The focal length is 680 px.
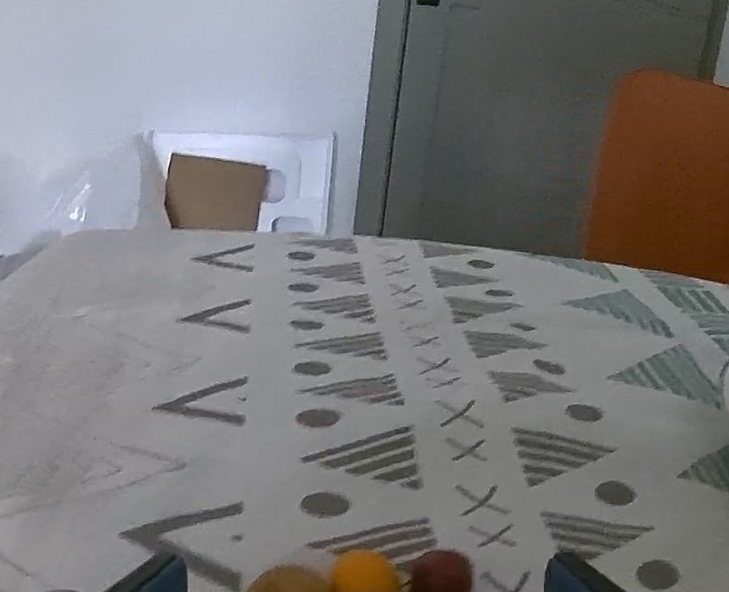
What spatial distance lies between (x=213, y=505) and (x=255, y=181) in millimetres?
1463

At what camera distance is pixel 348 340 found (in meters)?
0.36

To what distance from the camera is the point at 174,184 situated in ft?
5.35

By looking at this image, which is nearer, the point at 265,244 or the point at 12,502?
the point at 12,502

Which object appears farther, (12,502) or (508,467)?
(508,467)

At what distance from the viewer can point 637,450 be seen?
0.972 feet

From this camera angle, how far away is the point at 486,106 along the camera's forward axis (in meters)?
1.63

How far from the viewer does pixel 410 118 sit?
1636 mm

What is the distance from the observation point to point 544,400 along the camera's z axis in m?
0.32

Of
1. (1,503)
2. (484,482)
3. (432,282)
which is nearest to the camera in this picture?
(1,503)

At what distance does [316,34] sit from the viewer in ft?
5.06

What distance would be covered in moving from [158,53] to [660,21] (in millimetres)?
1244

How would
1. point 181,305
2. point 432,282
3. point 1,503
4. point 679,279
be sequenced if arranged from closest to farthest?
point 1,503, point 181,305, point 432,282, point 679,279

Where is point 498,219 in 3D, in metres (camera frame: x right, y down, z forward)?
(0.346, -0.205, 1.745)

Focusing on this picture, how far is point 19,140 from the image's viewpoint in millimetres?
1596

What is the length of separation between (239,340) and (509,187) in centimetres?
146.0

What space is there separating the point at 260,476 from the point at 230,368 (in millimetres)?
82

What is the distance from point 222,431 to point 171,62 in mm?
1478

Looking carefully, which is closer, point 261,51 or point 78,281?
point 78,281

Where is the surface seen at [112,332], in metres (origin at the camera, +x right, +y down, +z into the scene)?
(-0.137, 0.017, 0.353)

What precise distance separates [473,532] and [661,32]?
167.8 cm

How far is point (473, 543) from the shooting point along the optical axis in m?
0.24

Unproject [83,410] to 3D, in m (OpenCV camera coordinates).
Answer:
(-0.127, 0.049, 0.286)
